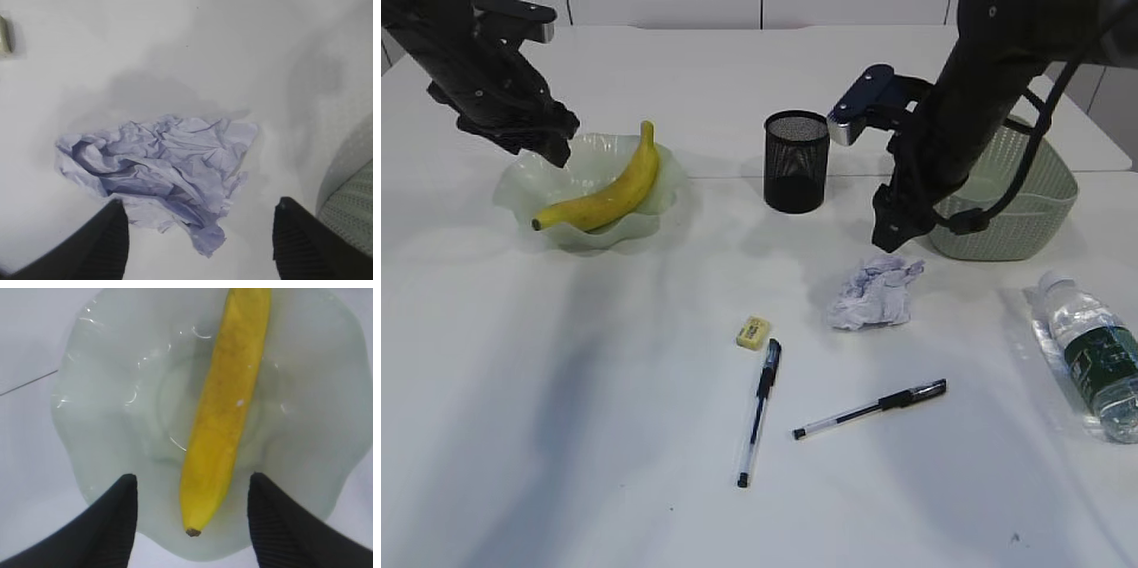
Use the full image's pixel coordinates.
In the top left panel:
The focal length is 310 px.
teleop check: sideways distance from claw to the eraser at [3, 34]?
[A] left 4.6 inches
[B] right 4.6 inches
[A]
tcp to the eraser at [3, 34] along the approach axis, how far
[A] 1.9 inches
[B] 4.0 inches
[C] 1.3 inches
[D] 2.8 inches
[B]
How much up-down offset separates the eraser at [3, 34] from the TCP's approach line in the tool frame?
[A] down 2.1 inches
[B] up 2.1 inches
[B]
